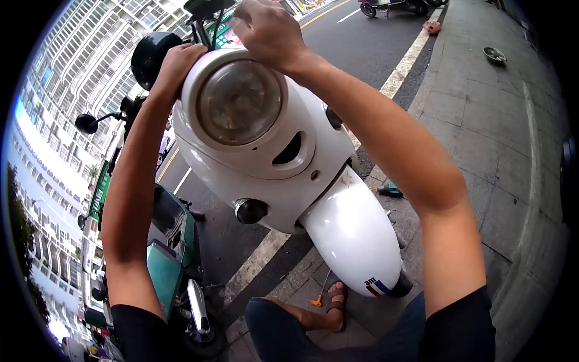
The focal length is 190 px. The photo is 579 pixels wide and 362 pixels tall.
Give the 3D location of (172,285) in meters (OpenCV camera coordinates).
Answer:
(-0.613, 0.536, 0.687)

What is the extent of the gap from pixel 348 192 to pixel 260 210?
200mm

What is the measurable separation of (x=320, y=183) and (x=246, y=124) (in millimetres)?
194

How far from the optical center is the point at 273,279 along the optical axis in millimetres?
957

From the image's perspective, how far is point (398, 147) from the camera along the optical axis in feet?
0.539

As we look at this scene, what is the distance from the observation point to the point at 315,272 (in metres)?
0.862

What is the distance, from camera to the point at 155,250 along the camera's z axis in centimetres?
78.6

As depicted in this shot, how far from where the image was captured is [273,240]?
1.105 m

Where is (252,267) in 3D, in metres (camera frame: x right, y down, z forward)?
(-0.252, 0.557, 1.079)

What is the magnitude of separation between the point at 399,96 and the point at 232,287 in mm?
1790

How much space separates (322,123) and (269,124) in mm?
115

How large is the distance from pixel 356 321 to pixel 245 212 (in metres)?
0.711

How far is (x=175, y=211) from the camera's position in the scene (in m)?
1.300

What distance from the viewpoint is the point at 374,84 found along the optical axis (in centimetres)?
128.2

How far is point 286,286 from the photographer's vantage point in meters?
0.896

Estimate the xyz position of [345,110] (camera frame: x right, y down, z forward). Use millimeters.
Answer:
(59, -77, 190)

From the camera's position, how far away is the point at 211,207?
1.732 metres
